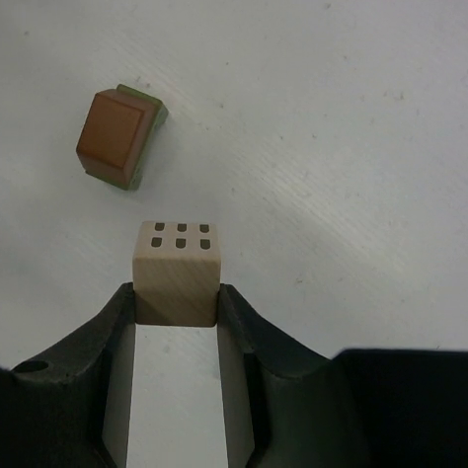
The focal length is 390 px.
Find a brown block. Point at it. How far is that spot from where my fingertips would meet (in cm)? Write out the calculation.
Where the fingertips would meet: pixel (180, 284), depth: about 14.9 cm
Brown block: pixel (119, 121), depth: about 21.6 cm
Forward = object depth - fingertip depth = 21.6 - 14.9 = 6.7 cm
Right of the fingertips: about -3.4 cm
Down from the fingertips: about -8.2 cm
Distance = sqrt(forward^2 + right^2 + down^2) = sqrt(6.7^2 + (-3.4)^2 + (-8.2)^2) = 11.1 cm
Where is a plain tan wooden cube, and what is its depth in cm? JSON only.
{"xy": [177, 266], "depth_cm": 13.0}
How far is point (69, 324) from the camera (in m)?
0.287
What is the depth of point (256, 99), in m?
0.256
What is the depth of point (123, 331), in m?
0.106
